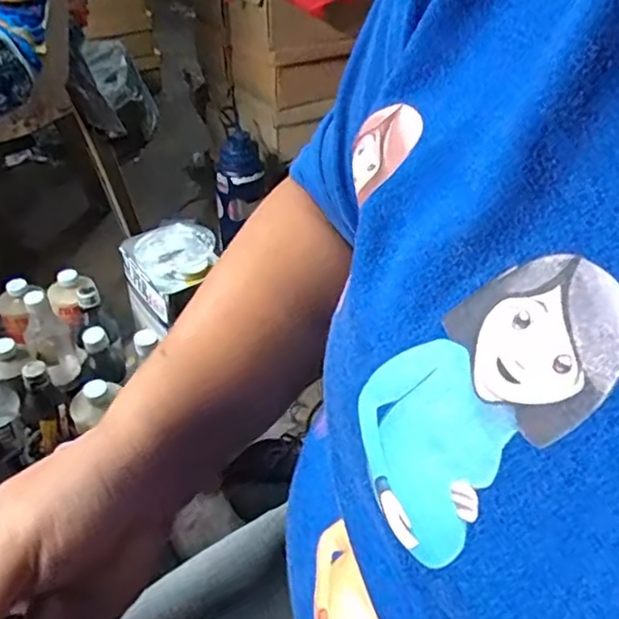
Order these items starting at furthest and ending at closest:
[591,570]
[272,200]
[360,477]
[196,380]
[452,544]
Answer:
[272,200]
[196,380]
[360,477]
[452,544]
[591,570]

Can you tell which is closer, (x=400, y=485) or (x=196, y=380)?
(x=400, y=485)

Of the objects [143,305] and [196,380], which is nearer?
[196,380]

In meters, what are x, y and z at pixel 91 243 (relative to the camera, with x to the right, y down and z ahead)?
(-0.458, -0.139, 1.292)

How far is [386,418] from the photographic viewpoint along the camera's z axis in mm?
182

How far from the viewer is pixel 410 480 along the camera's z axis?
0.17 metres

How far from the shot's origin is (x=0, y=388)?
0.81 m

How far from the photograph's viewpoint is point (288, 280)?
325mm

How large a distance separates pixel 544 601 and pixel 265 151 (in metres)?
1.06

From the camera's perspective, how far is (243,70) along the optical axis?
1121 mm

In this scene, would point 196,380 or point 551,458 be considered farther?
point 196,380

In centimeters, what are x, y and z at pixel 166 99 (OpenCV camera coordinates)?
(-43.5, -63.6, 184.8)

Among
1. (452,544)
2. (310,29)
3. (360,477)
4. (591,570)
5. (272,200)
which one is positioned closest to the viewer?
(591,570)

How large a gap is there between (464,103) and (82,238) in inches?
48.76

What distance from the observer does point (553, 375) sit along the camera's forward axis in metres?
0.16

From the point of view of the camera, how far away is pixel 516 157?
0.582ft

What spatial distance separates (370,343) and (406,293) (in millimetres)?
19

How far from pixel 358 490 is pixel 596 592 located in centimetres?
7.4

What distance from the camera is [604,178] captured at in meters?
0.16

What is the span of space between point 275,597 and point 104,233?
3.652 feet

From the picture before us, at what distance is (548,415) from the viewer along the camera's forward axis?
6.17 inches

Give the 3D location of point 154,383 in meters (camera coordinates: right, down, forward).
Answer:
(-0.073, 0.034, 0.293)

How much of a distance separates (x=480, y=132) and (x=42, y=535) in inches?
8.37
